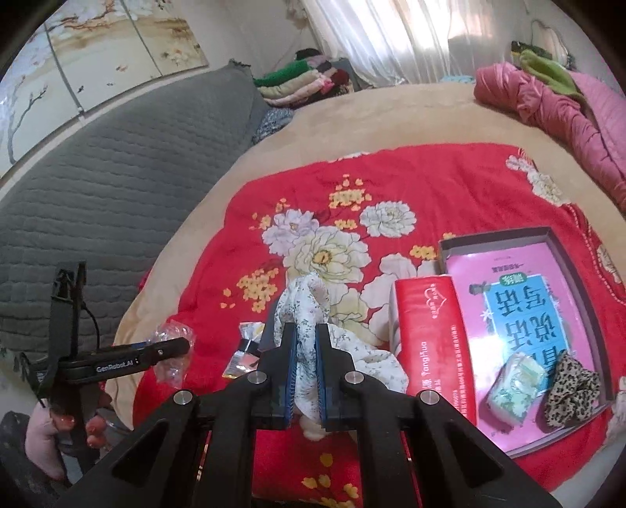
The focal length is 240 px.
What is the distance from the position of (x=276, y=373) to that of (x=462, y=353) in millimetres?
172

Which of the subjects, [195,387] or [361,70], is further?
[361,70]

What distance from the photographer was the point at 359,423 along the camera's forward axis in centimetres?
6.0

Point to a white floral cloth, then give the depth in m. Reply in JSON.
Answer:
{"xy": [313, 313], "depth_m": 0.123}

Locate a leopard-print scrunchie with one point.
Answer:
[571,391]

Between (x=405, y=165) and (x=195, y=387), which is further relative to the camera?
(x=405, y=165)

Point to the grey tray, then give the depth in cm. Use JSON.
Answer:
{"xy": [505, 236], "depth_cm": 28.2}

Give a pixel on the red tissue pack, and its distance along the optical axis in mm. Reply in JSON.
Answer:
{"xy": [434, 344], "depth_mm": 184}

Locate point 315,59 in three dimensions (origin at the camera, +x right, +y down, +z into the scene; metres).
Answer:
(0.071, -1.941, 1.640)

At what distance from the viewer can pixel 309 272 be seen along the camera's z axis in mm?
410

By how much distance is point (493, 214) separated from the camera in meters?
0.337

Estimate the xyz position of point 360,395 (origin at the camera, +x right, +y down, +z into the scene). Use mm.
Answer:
(17, 41, 69)

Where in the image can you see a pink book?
(520, 313)

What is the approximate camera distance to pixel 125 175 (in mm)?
599

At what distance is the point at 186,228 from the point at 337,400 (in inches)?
31.90

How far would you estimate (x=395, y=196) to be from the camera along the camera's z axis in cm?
46.5

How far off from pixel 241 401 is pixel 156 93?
128.8cm

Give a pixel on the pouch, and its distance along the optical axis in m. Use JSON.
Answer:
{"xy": [247, 352], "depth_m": 0.323}

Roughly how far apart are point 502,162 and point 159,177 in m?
1.067

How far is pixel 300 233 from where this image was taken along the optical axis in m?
0.504

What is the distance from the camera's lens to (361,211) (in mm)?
474

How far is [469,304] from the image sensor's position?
26.5 centimetres

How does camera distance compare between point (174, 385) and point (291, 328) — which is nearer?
point (291, 328)
